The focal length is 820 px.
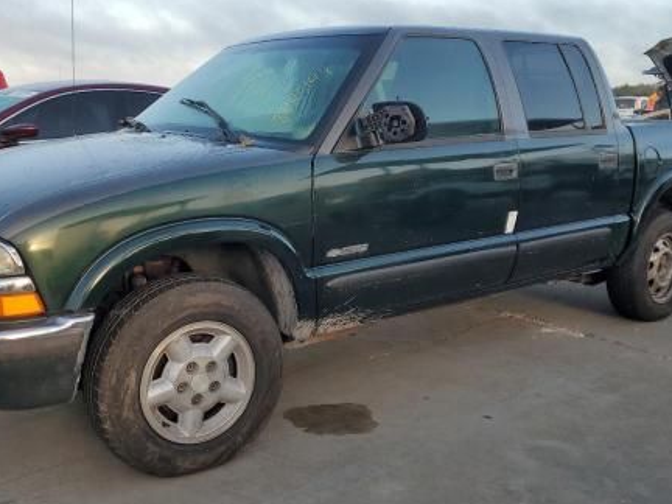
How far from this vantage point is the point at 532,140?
4272 mm

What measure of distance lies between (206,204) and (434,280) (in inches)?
50.3

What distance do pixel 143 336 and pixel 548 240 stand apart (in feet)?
7.78

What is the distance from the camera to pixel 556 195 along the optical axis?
4.41 metres

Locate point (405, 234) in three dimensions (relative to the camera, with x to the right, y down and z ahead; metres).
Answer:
(0.31, -0.08, 3.72)

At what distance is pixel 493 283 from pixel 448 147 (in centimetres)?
81

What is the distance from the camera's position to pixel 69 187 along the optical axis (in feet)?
9.58

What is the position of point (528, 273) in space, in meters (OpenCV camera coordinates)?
(1.02, 0.11, 4.40)

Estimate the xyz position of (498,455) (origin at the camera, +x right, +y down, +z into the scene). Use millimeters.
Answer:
(667, 834, 3400)

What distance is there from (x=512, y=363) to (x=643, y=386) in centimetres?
67

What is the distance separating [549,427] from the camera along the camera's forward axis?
3.69 m

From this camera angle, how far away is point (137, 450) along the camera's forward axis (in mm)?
2979

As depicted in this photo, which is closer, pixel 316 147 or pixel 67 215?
pixel 67 215

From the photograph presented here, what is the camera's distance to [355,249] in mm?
3566

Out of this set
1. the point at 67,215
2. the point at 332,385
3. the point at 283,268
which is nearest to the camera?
the point at 67,215

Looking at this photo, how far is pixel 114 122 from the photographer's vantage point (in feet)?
23.0

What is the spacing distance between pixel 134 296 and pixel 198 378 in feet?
1.33

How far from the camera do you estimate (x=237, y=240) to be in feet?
10.4

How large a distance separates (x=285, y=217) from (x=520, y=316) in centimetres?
267

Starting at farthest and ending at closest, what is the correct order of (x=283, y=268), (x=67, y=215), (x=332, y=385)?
(x=332, y=385) > (x=283, y=268) > (x=67, y=215)

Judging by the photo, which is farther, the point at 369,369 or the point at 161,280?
the point at 369,369

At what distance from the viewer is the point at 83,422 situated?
3.65 metres

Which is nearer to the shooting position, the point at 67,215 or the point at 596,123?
the point at 67,215
